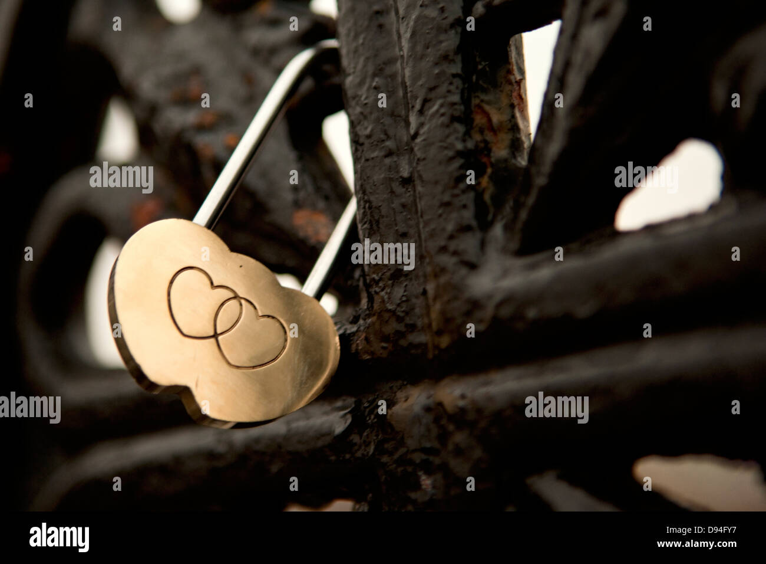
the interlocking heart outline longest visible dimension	1.0 inches
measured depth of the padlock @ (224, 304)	7.7 inches
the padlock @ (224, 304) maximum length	3.1 inches
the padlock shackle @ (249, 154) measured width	1.2 inches
